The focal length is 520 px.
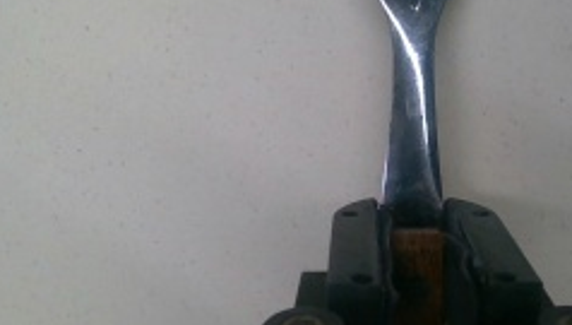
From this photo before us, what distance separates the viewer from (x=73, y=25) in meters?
0.143

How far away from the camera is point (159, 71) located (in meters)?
0.135

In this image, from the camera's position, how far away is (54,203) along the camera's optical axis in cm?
14.9

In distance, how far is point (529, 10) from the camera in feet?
0.338

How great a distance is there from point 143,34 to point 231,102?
28 mm

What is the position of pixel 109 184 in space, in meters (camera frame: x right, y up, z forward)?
(-0.044, -0.006, 0.142)

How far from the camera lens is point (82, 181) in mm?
145

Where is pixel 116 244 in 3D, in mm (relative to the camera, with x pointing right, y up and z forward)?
(-43, -22, 142)

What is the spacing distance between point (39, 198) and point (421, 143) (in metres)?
0.106

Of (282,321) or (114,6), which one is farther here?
(114,6)

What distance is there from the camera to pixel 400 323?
0.288 ft

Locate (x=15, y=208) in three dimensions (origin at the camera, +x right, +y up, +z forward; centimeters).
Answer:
(-7.2, -1.3, 15.3)

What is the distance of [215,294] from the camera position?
0.433 feet

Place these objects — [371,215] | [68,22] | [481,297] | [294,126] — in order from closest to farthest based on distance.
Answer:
1. [481,297]
2. [371,215]
3. [294,126]
4. [68,22]

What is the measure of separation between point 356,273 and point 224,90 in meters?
0.068

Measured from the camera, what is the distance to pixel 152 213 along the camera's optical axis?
5.42 inches

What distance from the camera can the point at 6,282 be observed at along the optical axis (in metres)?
0.156

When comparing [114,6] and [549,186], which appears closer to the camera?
[549,186]

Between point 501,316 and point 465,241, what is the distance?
0.57 inches

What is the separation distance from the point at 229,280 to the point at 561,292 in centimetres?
7.7

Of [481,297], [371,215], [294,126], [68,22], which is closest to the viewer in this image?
[481,297]

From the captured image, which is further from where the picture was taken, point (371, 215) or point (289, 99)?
point (289, 99)

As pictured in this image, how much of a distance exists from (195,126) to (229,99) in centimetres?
1.1
